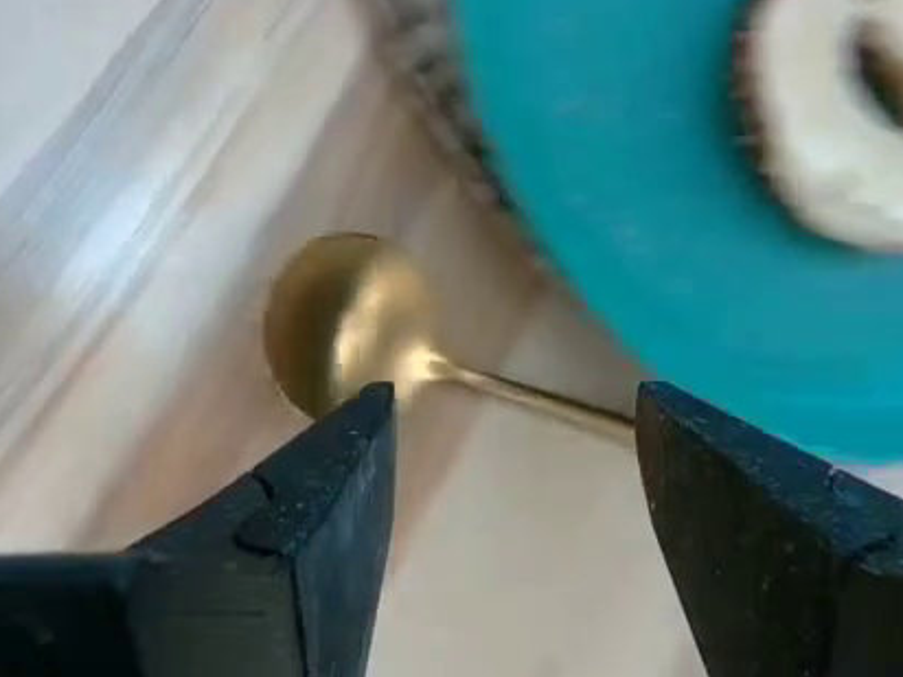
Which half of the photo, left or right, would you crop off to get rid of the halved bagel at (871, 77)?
right
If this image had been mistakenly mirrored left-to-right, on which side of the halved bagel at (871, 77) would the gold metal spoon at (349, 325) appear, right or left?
right
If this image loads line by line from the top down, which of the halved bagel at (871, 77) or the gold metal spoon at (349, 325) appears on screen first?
the halved bagel
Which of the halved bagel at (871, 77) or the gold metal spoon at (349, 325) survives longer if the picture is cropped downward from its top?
the gold metal spoon
